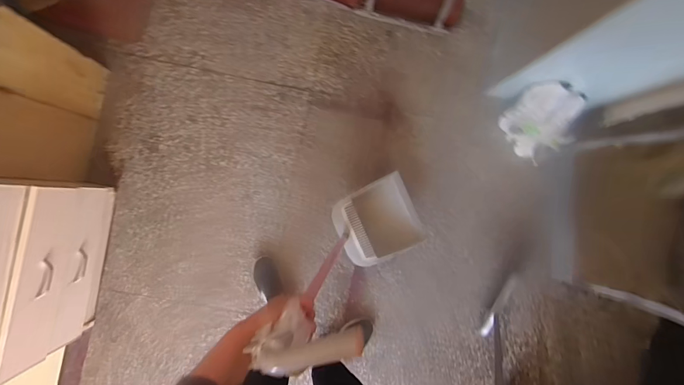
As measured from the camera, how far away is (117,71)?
124.0 cm

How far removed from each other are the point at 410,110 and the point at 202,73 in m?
0.759

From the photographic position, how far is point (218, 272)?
1288 millimetres

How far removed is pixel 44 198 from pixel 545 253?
1558 mm

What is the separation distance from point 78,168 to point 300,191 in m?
0.740

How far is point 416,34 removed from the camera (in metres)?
1.274

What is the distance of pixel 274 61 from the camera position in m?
1.276

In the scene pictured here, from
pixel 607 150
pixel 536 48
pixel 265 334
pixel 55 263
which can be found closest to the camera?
pixel 265 334

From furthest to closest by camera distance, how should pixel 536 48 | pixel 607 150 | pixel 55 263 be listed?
pixel 536 48
pixel 607 150
pixel 55 263

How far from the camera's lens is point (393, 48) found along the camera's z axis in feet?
4.365

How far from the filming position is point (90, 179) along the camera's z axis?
4.031ft

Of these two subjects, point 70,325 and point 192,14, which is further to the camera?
point 192,14

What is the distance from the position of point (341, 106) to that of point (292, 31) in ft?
1.029

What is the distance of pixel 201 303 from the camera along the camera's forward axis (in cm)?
129.8

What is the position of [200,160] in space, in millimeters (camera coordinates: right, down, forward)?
(-503, -115, 1272)

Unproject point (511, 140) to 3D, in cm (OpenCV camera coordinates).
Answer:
(61.6, -19.1, 130.1)

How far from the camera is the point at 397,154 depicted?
132.4 cm

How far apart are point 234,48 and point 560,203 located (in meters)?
1.280

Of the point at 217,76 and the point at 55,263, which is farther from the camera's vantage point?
the point at 217,76

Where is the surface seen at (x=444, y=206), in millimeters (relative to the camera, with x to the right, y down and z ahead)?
(379, 53, 1328)

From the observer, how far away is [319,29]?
1287 millimetres

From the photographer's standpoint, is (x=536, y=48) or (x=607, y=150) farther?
(x=536, y=48)

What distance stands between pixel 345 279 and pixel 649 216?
89.0 centimetres
